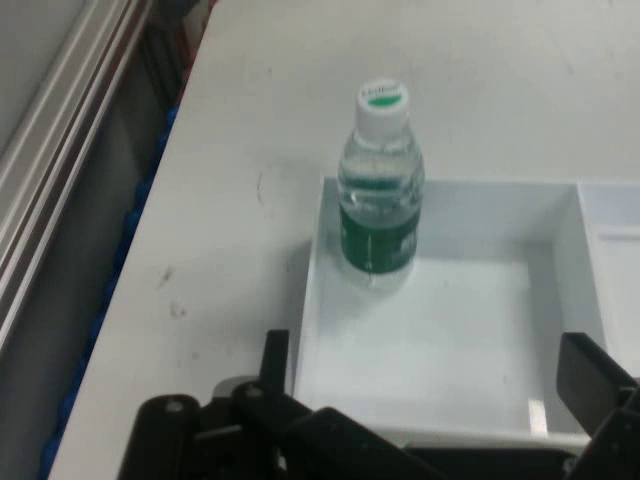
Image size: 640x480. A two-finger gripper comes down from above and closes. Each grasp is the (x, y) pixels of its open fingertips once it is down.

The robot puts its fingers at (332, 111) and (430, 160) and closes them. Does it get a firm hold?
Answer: Yes

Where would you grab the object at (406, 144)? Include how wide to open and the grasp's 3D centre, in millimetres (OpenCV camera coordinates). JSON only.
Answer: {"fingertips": [[337, 141], [428, 142]], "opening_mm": 57, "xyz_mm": [40, -62, 384]}

